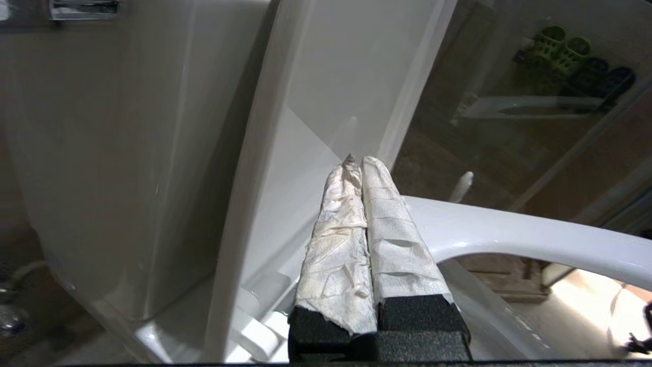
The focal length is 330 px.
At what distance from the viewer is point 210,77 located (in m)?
0.167

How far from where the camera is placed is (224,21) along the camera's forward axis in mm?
151

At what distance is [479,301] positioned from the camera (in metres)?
0.461

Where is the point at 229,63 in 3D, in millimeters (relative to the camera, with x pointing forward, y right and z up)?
(171, -48, 64)

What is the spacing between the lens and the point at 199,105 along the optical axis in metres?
0.174

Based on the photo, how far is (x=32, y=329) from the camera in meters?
0.576

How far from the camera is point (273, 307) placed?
0.338 metres

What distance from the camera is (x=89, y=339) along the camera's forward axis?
65.8cm

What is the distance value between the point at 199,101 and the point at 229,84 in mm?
19

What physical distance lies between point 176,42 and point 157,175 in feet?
0.253

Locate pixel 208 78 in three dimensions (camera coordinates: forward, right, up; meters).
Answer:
(0.166, -0.058, 0.055)

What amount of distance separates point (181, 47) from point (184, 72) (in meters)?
0.012

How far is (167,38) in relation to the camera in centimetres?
14.4

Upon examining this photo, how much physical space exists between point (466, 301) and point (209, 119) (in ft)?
1.417
